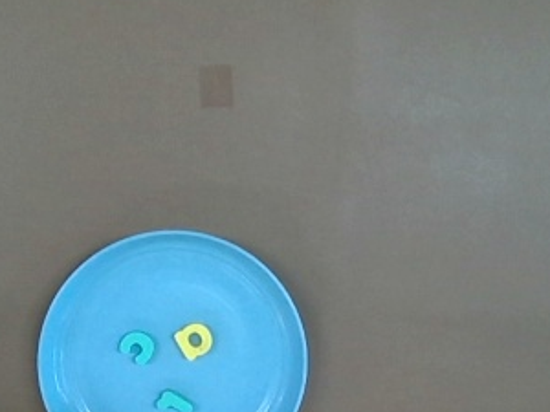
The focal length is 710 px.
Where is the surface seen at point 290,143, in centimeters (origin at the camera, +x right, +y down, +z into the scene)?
(1.0, -4.5, 54.2)

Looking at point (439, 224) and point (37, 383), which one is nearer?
point (37, 383)

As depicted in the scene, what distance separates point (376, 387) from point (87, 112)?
30.4cm

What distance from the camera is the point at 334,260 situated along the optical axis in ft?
1.800

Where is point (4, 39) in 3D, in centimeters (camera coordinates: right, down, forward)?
(-19.5, -12.0, 51.3)

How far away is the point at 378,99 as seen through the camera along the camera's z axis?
1.808 feet

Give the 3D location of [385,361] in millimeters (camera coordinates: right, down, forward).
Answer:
(86, 122, 555)

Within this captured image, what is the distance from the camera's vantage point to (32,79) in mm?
516

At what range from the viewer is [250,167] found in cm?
53.9

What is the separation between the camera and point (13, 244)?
0.515m

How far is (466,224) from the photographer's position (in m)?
0.562

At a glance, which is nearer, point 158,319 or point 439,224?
point 158,319

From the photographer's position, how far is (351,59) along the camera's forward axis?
548 mm

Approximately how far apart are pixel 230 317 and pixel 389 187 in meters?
0.155

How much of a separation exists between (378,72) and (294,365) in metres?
0.225

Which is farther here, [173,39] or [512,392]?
[512,392]

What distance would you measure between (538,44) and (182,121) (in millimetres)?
269

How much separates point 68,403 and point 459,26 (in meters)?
0.402

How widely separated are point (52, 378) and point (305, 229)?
21.9 cm

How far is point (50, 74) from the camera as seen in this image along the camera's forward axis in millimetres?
518

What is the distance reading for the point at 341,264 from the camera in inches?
21.63
